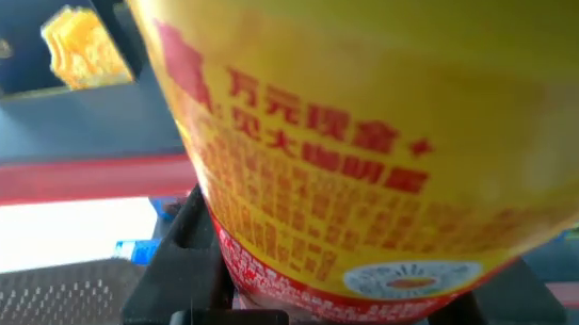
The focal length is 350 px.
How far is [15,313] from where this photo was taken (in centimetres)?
30.1

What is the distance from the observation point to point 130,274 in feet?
0.98

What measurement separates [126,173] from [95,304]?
113 millimetres

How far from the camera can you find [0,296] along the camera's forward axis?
0.30 metres

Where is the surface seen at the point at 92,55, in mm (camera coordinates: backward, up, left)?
(-337, 101, 187)

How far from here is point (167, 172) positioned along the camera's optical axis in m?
0.30

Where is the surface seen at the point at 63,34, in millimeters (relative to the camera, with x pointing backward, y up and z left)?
(-318, 115, 203)

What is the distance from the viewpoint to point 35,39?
32.2cm

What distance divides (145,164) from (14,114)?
6.75 inches

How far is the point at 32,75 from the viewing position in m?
0.35

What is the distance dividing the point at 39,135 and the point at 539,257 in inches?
29.99

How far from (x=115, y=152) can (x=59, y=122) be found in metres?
0.08

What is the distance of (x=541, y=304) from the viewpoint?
0.07 metres

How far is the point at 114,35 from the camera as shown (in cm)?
32.8

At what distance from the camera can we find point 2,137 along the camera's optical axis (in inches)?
13.33

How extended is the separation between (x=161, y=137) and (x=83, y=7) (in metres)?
0.13

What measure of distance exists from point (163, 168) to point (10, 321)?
0.605 ft

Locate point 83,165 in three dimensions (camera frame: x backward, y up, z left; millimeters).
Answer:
(-309, -3, 180)
